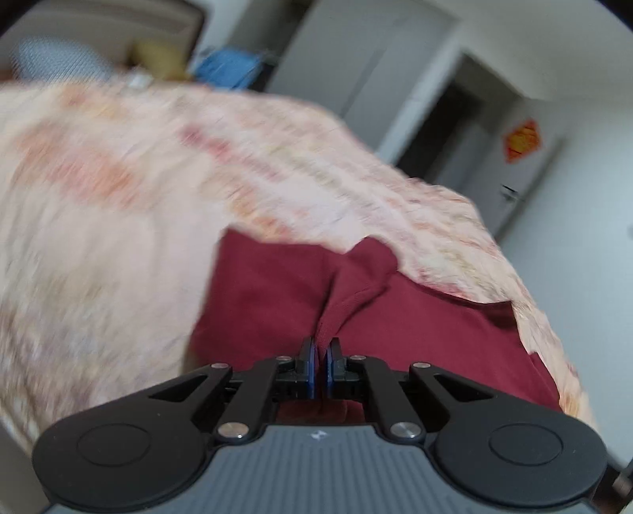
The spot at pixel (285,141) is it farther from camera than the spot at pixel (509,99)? No
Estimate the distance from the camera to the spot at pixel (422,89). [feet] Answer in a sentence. The scene depth at the spot at pixel (422,89) is 8 feet.
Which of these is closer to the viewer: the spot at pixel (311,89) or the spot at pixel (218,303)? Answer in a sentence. For the spot at pixel (311,89) versus the spot at pixel (218,303), closer to the camera is the spot at pixel (218,303).
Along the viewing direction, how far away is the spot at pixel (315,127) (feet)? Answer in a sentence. From the lens, the spot at pixel (315,127) is about 5 feet away.
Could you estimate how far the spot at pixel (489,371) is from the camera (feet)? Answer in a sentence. From the lens, the spot at pixel (489,371) is about 1 foot away.
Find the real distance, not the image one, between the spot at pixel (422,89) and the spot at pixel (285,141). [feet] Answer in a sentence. The distance separating the spot at pixel (422,89) and the spot at pixel (285,141) is roughly 8 feet.
